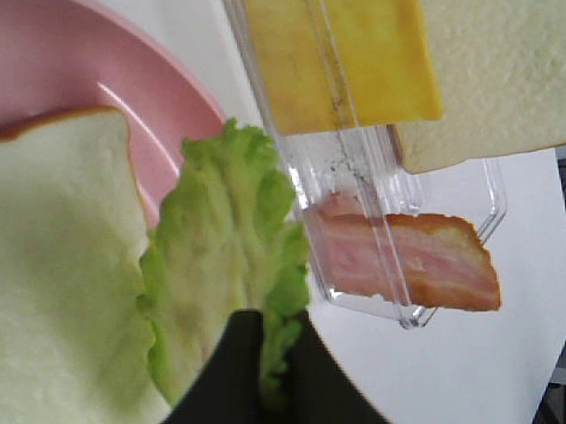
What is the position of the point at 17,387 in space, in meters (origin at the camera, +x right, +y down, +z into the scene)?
(-0.070, 0.046, 0.155)

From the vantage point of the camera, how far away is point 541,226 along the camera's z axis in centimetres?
57.3

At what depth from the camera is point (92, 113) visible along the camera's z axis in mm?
181

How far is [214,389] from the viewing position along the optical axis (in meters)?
0.086

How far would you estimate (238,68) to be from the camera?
0.859ft

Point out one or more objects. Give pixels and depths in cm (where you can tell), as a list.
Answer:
- lettuce [224,254]
- bread [4,320]: 15.4 cm

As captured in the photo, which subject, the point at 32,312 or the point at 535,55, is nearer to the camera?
the point at 32,312

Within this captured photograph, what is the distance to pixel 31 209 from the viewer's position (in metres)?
0.163

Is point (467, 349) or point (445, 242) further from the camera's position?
point (467, 349)

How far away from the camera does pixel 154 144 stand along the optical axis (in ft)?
0.680

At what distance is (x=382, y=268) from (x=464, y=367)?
205mm

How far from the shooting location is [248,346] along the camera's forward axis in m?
0.100

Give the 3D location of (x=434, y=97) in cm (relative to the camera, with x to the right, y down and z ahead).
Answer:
(5.5, -4.1, 21.5)

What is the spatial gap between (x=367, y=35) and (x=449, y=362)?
26.9 cm

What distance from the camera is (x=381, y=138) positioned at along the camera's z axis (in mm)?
348

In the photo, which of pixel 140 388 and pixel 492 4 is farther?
pixel 492 4

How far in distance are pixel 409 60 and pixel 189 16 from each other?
0.092m

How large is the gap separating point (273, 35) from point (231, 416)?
0.645ft
